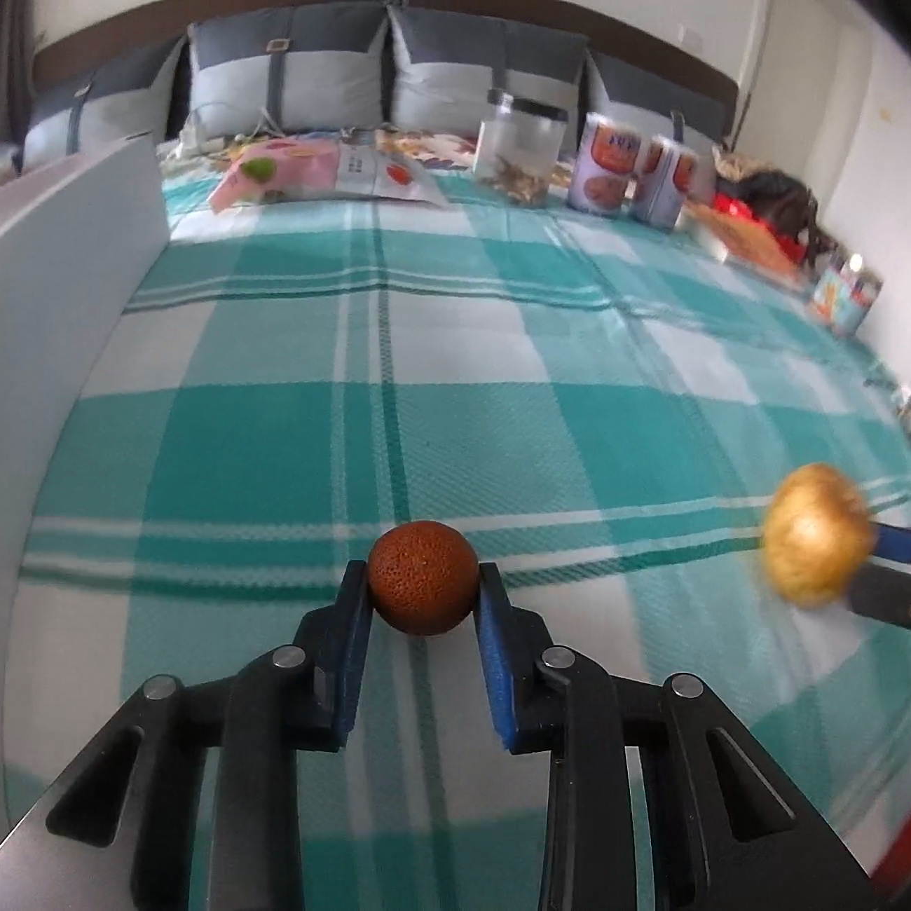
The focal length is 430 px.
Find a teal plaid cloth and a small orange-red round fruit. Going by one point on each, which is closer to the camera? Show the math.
Teal plaid cloth: at (566, 387), depth ≈ 20.5 cm
Small orange-red round fruit: at (422, 567), depth ≈ 10.9 cm
Comparison: 10.9 < 20.5
Closer to the camera: small orange-red round fruit
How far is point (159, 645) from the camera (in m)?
0.114
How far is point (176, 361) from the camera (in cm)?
19.1
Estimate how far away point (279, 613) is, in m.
0.128
